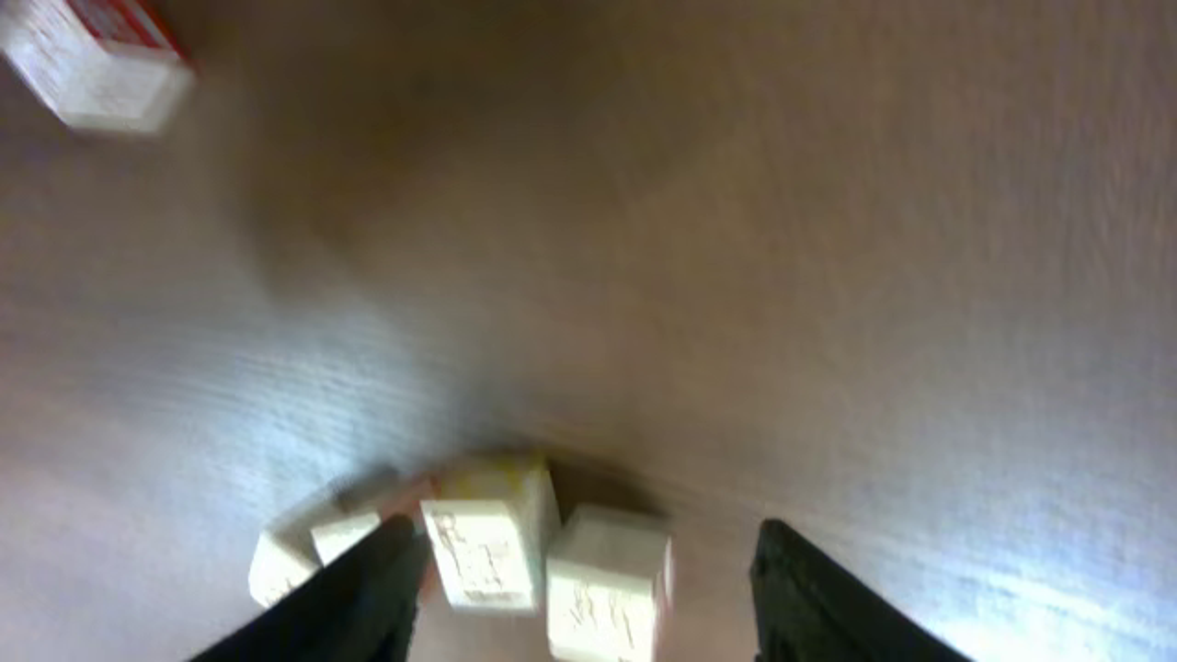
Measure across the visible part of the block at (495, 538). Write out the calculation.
Physical span ≈ 3.7 cm
Edges: (435, 552), (557, 525)
Span in the image = √((557 - 435)² + (552 - 525)²) = 125 px
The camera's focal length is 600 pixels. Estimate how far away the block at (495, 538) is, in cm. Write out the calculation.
Depth = focal length · physical span / span in the image = 600 · 3.7 / 125 = 17.8 cm
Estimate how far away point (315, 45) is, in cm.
18.2
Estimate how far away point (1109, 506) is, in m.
0.14
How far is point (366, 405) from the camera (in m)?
0.21
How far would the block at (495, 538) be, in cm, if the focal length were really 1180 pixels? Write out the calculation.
Depth = focal length · physical span / span in the image = 1180 · 3.7 / 125 = 34.9 cm
